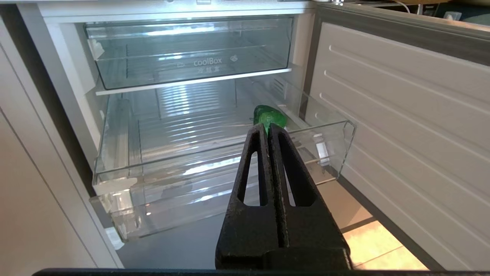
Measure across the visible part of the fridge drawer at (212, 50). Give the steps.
True size: about 43.2 cm
Edge pixels: (93, 56), (289, 47)
Size in pixels = sqrt((289 - 93)^2 + (56 - 47)^2) = 196 px
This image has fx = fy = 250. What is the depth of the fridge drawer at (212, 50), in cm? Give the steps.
Depth = focal length * true size / size in pixels = 250 * 43.2 / 196 = 55.1 cm
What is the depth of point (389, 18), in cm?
38.6
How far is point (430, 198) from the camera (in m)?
0.378
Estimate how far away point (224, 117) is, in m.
0.725
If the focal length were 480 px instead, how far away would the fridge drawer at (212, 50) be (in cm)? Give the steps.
Depth = focal length * true size / size in pixels = 480 * 43.2 / 196 = 105.8 cm
